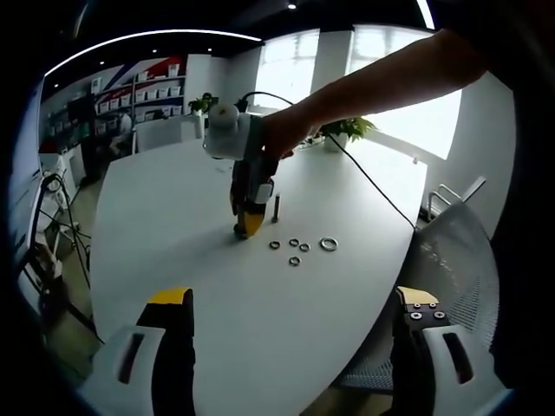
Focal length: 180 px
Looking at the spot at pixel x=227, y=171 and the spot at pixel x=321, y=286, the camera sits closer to the spot at pixel x=321, y=286.
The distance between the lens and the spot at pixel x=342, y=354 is 0.17m.
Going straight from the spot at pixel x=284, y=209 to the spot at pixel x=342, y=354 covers 0.32m.
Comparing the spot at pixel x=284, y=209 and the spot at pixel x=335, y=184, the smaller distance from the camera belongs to the spot at pixel x=284, y=209.
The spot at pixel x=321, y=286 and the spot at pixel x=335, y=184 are 0.42m apart.
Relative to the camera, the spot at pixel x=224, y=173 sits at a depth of 0.56m.
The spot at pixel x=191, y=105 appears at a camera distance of 2.50m.
